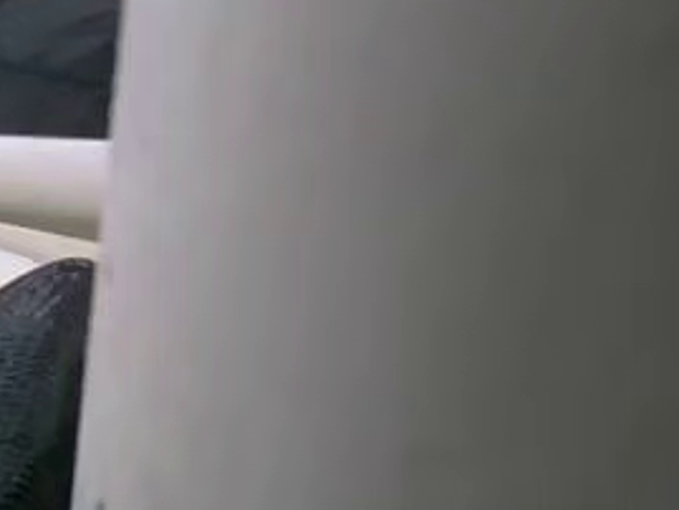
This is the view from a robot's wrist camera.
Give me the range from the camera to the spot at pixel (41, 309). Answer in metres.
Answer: 0.075
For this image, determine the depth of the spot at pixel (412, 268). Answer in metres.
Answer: 0.050
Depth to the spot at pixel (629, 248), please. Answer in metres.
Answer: 0.050
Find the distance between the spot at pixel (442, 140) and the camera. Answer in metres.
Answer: 0.048
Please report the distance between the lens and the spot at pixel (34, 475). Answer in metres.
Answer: 0.063
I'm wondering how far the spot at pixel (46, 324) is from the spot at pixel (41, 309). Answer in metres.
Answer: 0.002
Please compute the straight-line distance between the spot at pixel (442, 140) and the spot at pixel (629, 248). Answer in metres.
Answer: 0.010
